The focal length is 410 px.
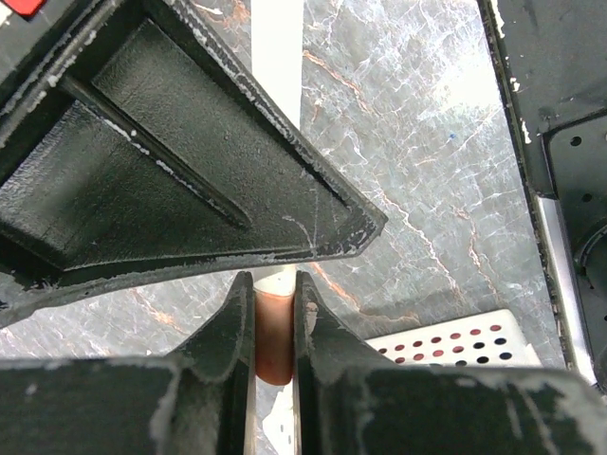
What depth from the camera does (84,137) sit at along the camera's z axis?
0.256 ft

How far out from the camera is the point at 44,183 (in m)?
0.077

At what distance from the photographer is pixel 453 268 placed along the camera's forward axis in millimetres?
324

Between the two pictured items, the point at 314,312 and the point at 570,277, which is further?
the point at 570,277

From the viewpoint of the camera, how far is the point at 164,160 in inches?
3.38

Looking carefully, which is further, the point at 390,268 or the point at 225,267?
the point at 390,268

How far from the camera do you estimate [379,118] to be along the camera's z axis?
283 mm

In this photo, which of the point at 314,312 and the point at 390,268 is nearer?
the point at 314,312

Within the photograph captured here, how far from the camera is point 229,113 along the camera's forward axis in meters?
0.089

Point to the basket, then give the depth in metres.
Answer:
(452,346), 0.312 metres

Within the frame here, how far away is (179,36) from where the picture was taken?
7.7 cm

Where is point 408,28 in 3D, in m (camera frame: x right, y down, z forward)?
(0.065, -0.123, 0.257)

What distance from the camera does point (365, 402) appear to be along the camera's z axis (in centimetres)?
3.3

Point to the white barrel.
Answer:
(278, 47)

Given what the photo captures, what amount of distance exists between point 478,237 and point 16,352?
51.9 cm

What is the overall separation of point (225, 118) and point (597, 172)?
0.273 m

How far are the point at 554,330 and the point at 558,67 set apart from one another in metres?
0.200

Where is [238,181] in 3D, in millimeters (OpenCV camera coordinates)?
(-15, -11, 95)

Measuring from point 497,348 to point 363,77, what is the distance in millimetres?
209
